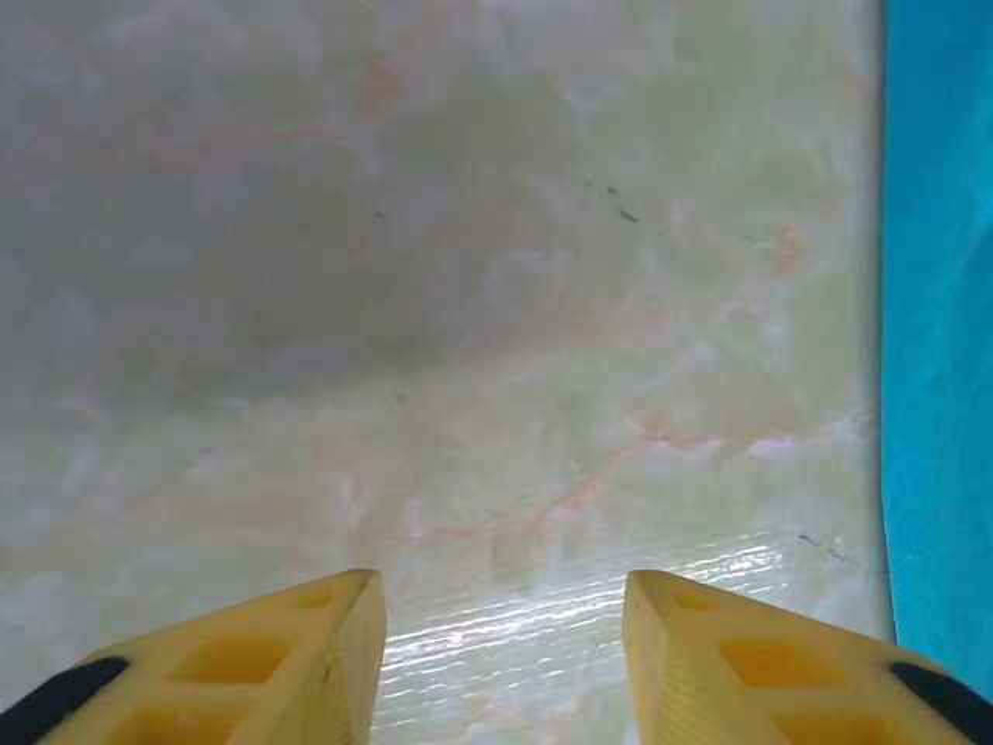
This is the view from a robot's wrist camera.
- How deep is the teal cloth at (939, 39) relative to the fingertips, in the gripper's pointing direction? Tell me briefly.
- 13.0 centimeters along the approach axis.
- Sideways and up-down adjustment to point the claw at the teal cloth at (939, 39)? Answer in a sentence.
- The offset is 12.2 centimeters right and 7.1 centimeters up.
